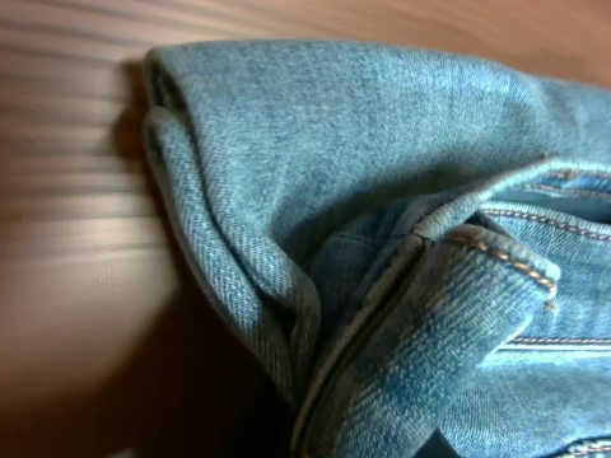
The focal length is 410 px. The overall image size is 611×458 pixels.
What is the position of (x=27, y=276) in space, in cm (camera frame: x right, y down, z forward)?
(-5.1, 0.9, 8.0)

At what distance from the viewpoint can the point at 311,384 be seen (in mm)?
75

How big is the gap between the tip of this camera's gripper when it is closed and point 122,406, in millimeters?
46

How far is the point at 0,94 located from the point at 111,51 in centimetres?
2.0

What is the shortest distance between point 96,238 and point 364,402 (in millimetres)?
61

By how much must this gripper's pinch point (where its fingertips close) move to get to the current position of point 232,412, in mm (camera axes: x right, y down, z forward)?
(-25, 12, 10)

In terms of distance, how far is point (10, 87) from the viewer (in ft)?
0.250

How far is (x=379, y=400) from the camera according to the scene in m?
0.067

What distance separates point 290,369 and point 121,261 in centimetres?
4.1

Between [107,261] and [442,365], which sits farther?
[107,261]

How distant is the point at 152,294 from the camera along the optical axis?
92mm

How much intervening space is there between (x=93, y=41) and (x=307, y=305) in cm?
6.6

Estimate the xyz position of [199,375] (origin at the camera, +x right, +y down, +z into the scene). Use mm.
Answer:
(-25, 35, 100)

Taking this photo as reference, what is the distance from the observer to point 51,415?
0.086m

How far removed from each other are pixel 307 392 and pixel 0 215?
65 millimetres

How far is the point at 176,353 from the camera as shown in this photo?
0.096m

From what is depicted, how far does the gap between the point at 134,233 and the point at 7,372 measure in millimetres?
34

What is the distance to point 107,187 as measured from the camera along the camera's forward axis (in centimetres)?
8.5

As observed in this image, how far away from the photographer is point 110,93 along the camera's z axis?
0.083 meters

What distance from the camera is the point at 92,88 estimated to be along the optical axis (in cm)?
8.2

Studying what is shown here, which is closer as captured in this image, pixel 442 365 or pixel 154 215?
pixel 442 365

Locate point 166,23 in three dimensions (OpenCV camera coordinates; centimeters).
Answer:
(-2.9, -4.2, 8.7)
